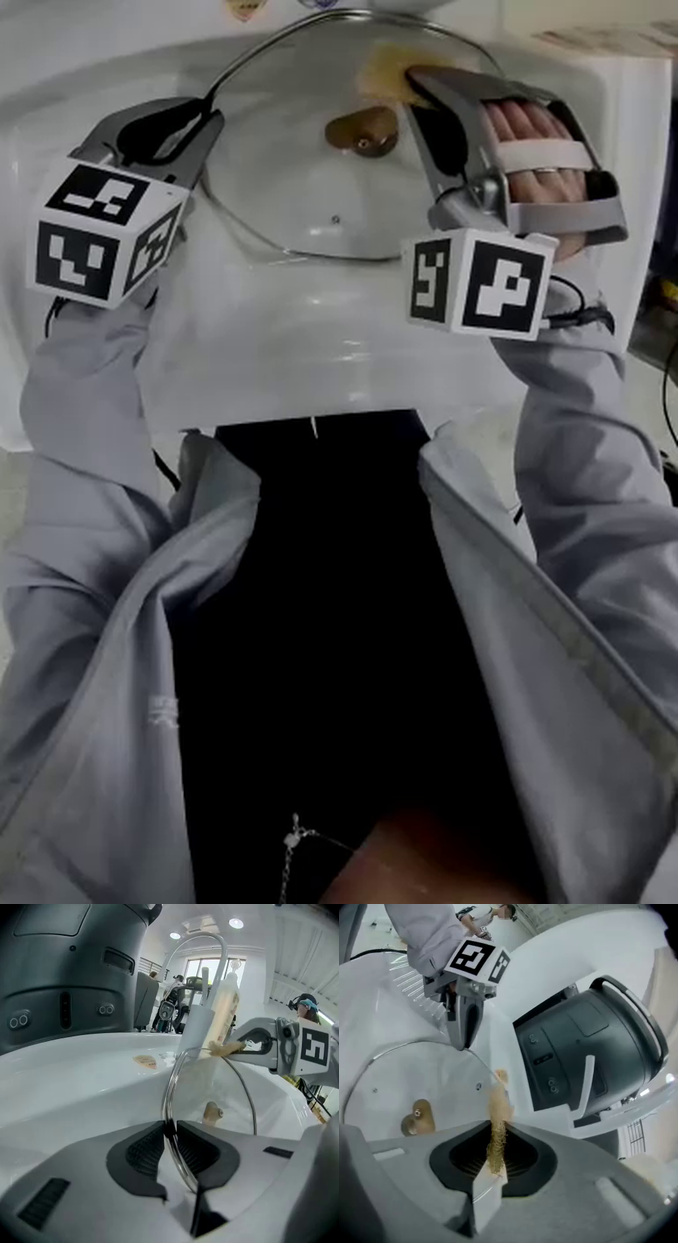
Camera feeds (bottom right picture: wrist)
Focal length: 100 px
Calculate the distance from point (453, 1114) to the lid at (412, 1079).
Around 5.2 inches
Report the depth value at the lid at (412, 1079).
Around 6.9 inches
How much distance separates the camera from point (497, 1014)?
Around 14.6 inches
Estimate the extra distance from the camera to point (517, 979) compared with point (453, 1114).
Around 3.9 inches
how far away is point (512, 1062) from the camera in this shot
Around 11.4 inches
